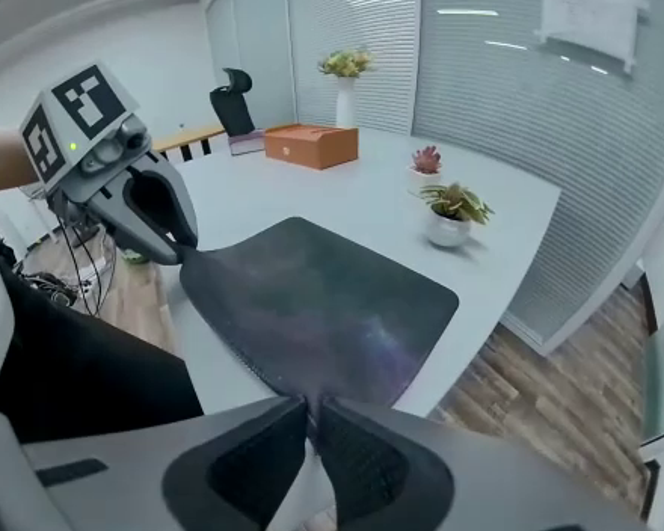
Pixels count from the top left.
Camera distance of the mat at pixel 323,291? 22.7 centimeters
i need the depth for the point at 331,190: 43.0 centimeters
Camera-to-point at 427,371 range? 16.2 centimeters
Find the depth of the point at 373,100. 113.6 centimeters
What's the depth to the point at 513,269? 25.5 centimeters
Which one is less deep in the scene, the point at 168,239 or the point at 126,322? The point at 168,239
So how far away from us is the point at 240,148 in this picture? 71.1 centimeters
